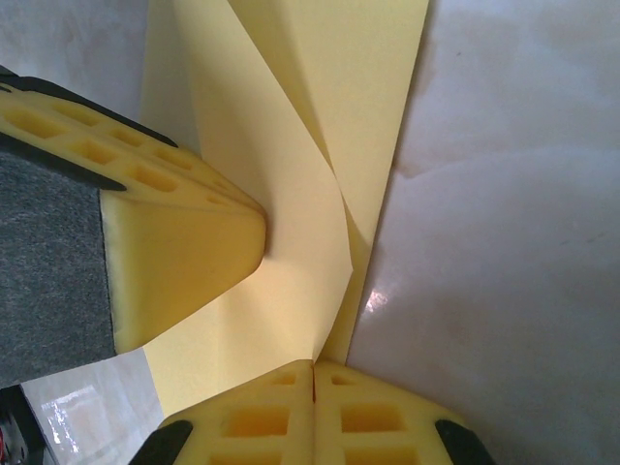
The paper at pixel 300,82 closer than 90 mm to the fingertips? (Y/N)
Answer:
Y
